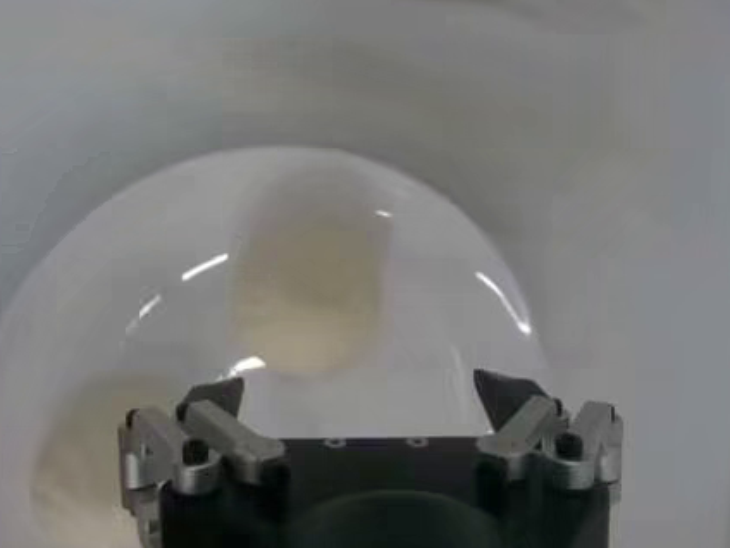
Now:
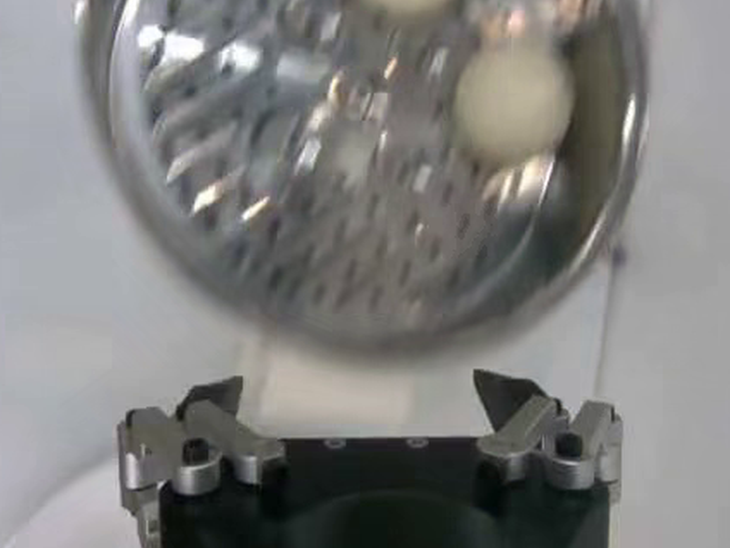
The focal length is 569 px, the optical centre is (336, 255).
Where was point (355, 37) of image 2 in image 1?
out of view
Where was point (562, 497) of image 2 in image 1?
on the gripper
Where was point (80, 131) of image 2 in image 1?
out of view
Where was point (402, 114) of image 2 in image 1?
out of view
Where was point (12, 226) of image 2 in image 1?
out of view
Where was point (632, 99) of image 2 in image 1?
out of view
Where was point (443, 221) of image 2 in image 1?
out of view
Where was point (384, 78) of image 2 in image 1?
out of view
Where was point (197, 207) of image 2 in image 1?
out of view
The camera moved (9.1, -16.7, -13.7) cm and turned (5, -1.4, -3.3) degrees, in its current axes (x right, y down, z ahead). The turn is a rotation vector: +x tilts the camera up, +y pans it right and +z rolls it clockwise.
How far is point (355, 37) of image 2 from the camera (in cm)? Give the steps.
Same point in image 1: out of view, so can't triangulate
Depth ≈ 34.6 cm
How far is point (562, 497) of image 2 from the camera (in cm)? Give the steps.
Same point in image 1: it moves with the camera, so can't triangulate
Depth ≈ 14.3 cm
